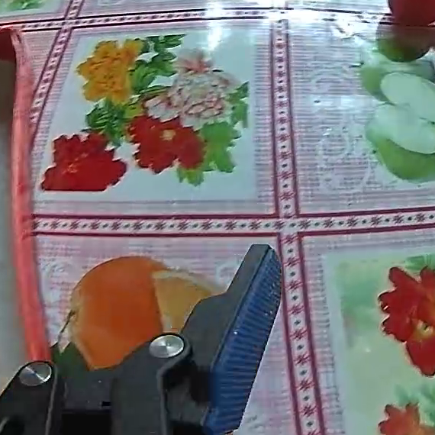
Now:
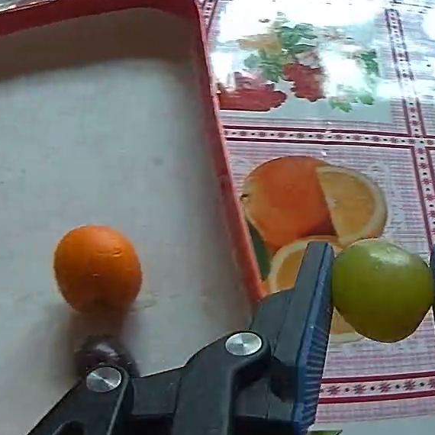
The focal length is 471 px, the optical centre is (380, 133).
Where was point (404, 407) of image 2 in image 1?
out of view
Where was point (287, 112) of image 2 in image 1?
[125, 191]
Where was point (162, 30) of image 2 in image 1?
[0, 86]
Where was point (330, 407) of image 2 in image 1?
out of view
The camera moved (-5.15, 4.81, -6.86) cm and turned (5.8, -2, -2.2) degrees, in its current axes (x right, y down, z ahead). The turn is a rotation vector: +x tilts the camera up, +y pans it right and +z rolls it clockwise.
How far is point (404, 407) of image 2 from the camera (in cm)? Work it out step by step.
Same point in image 1: out of view, so can't triangulate
Estimated depth ≈ 15.3 cm
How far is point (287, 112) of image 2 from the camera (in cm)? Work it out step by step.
Same point in image 1: (125, 191)
Lens distortion: too large to triangulate
Estimated depth ≈ 24.0 cm
